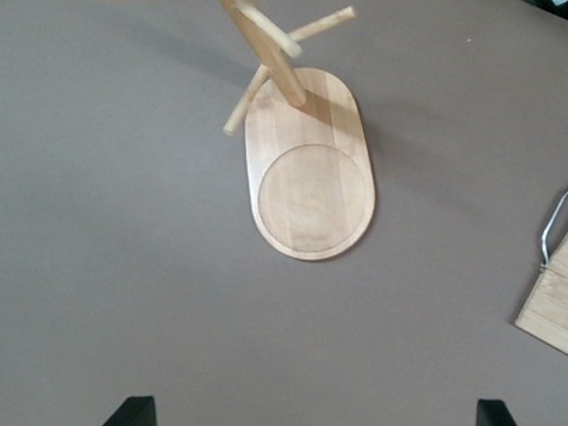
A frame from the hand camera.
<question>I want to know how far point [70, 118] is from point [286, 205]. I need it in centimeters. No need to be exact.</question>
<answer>30 cm.</answer>
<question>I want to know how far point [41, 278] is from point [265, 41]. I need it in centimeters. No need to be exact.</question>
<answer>40 cm.</answer>
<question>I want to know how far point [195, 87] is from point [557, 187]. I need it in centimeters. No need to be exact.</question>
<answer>43 cm.</answer>
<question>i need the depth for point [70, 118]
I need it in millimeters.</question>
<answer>694 mm.</answer>
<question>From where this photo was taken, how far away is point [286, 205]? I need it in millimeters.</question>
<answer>599 mm.</answer>
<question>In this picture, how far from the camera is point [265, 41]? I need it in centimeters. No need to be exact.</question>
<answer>47 cm.</answer>
